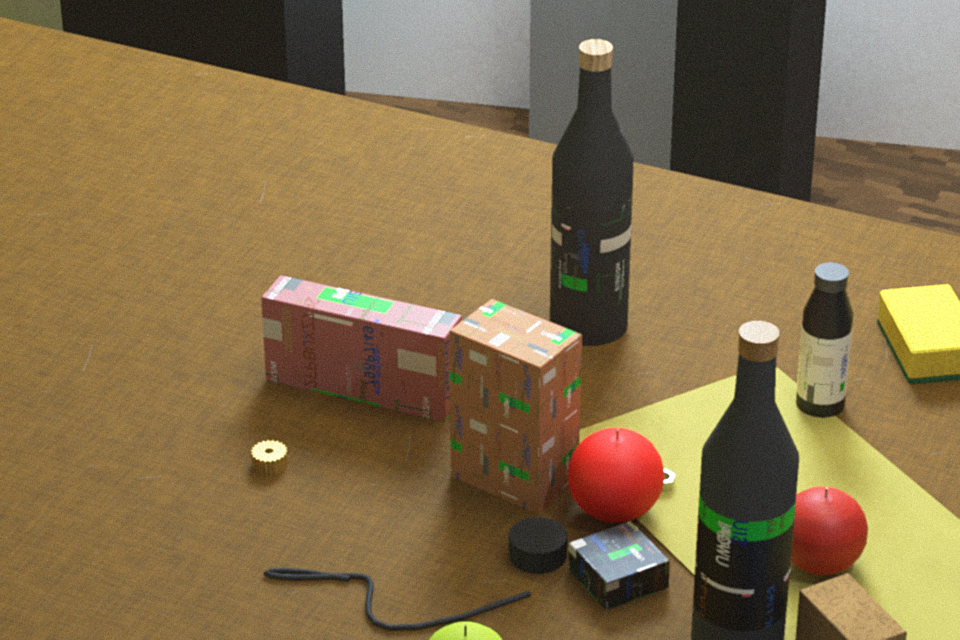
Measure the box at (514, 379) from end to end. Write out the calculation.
Actual size ≈ 17.2 cm
Edge pixels: (511, 502), (516, 309)
Size in the image = √((516 − 511)² + (502 − 309)²) = 193 px
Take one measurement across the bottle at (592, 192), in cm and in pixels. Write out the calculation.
Actual size ≈ 7.4 cm
Edge pixels: (552, 191), (632, 193)
Size in the image = √((632 − 552)² + (193 − 191)²) = 80 px
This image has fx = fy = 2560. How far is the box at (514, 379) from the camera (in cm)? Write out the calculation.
Depth = focal length × actual size / size in the image = 2560 × 17.2 / 193 = 228.1 cm
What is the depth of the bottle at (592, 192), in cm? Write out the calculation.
Depth = focal length × actual size / size in the image = 2560 × 7.4 / 80 = 236.8 cm
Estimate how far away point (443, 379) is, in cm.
232.3
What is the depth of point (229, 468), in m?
2.291
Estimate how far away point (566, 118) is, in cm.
429.9
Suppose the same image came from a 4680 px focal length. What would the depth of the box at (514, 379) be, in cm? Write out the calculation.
Depth = focal length × actual size / size in the image = 4680 × 17.2 / 193 = 417.1 cm
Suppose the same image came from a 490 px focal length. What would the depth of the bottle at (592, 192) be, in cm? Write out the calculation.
Depth = focal length × actual size / size in the image = 490 × 7.4 / 80 = 45.3 cm
